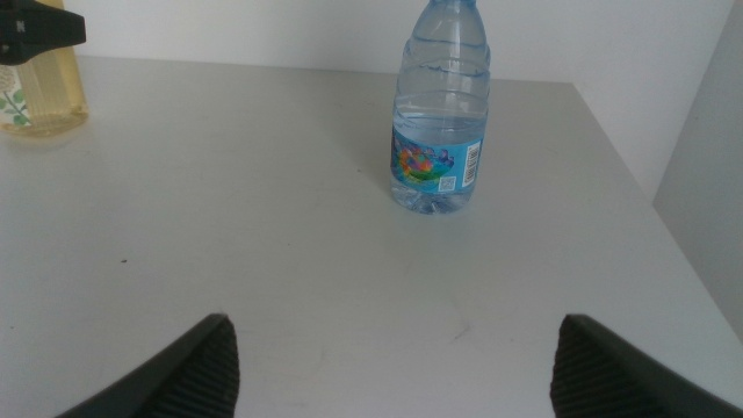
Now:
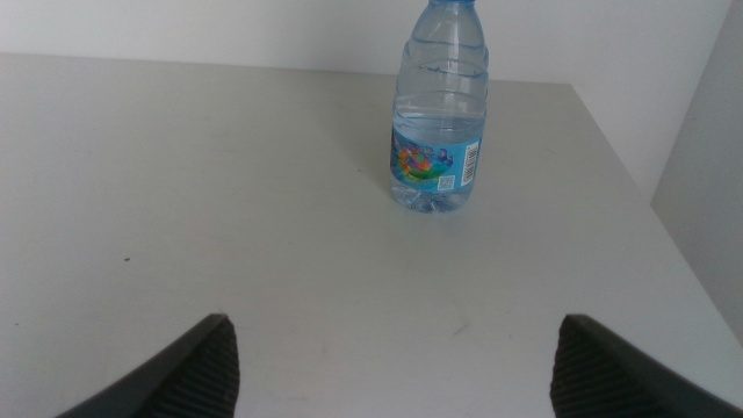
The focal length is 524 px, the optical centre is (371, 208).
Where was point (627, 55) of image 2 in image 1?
[629, 54]
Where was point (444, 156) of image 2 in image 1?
[445, 156]
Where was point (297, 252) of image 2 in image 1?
[296, 253]
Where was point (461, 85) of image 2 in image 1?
[462, 84]
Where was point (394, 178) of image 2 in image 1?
[394, 178]
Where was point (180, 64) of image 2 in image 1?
[179, 63]
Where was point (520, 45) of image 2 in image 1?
[522, 44]
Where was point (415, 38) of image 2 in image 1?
[415, 37]
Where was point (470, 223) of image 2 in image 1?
[471, 224]
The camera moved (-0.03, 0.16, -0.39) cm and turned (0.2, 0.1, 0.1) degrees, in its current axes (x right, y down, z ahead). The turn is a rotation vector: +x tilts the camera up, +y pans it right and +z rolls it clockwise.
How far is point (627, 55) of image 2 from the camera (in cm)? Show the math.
Same point in image 1: (629, 54)
Lens distortion: small
With the camera's turn undone = (629, 54) rotated by (-0.2, -0.1, -0.1) degrees = (627, 56)
Parallax in y = 56 - 55 = 1 px, too small to triangulate
Depth by eye ≈ 58.0 cm
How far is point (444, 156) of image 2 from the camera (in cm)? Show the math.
Same point in image 1: (445, 156)
Lens distortion: small
With the camera's turn undone = (445, 156) rotated by (-0.2, -0.1, -0.1) degrees = (444, 158)
Parallax in y = 158 - 156 = 2 px, too small to triangulate
Depth by eye ≈ 35.8 cm
